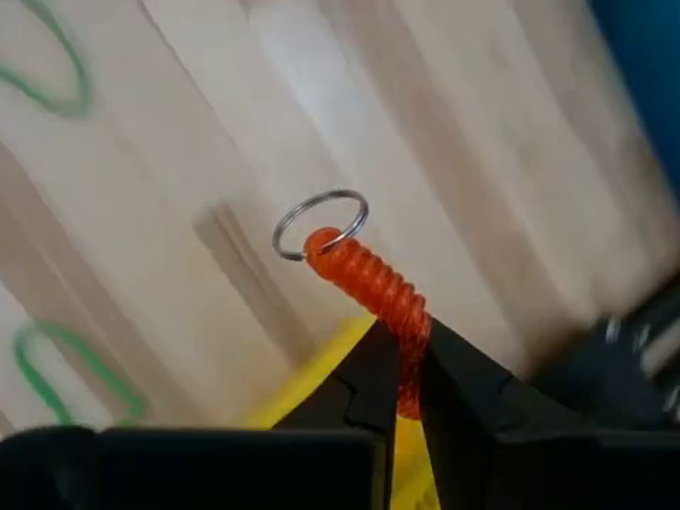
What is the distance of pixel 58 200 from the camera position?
0.783 feet

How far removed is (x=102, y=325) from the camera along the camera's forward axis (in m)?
0.247

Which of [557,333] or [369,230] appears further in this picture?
[557,333]

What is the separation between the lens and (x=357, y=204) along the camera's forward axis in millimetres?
275

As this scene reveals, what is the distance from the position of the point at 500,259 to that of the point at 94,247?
0.241 metres

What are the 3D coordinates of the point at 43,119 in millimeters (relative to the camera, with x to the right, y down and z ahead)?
(-148, -67, 235)

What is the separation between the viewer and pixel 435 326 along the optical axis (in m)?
0.098

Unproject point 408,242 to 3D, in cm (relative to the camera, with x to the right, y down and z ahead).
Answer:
(4.3, -0.7, 28.4)

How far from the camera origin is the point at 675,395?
32.0cm

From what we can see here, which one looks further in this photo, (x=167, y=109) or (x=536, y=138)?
(x=536, y=138)

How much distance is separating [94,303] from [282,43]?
0.174 m

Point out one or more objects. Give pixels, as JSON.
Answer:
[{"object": "metal ring", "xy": [364, 217]}]

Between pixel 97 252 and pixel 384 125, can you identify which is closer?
pixel 97 252

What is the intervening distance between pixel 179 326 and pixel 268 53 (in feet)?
0.523

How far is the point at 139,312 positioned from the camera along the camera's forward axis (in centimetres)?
25.1

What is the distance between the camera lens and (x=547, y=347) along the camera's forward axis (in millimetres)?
312

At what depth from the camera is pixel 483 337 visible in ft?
0.985

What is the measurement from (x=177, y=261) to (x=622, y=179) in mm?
304
